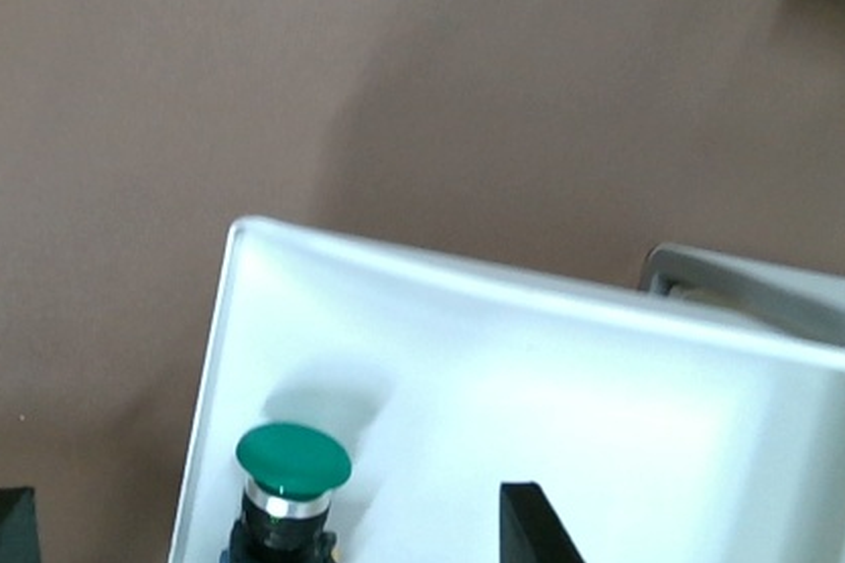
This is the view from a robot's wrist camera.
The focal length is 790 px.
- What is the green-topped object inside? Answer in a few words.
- A white bin
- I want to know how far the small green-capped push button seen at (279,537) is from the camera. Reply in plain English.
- Roughly 23.8 cm.
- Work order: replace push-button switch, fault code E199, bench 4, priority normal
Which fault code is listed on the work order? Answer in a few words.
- E199
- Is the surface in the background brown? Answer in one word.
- Yes
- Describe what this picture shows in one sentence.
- A push button with a green cap sits in a white bin on a brown surface, with part of a grey container behind the bin and dark gripper fingers at the bottom edge.
